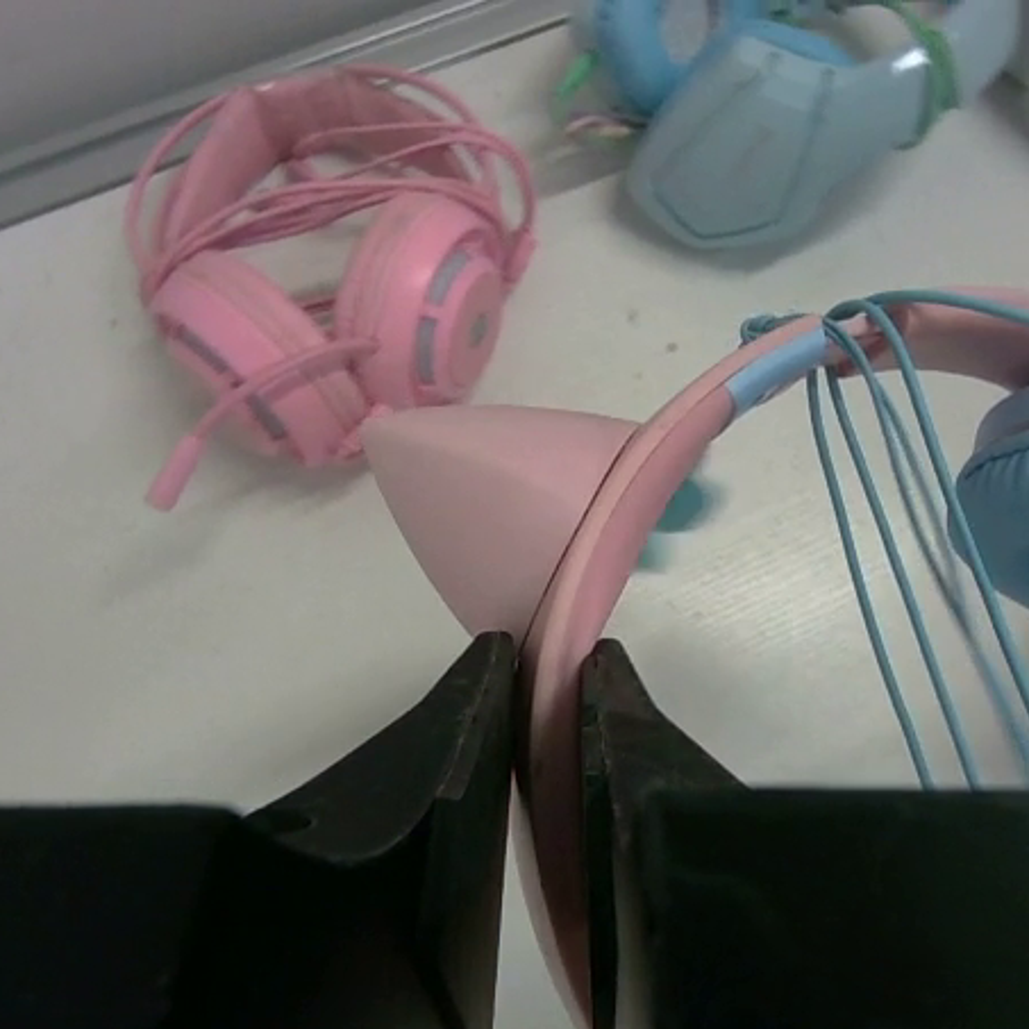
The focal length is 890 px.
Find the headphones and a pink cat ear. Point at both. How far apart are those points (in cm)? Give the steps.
Headphones: pixel (294, 369), depth ≈ 34.8 cm
Pink cat ear: pixel (487, 487), depth ≈ 15.1 cm
Difference across the image ≈ 11.5 cm
Depth difference = 34.8 - 15.1 = 19.7 cm
Straight-line distance = √(difference across the image² + depth difference²) = √(11.5² + 19.7²) = 22.8 cm
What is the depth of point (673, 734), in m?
0.098
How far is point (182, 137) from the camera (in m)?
0.449
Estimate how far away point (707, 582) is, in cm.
44.1
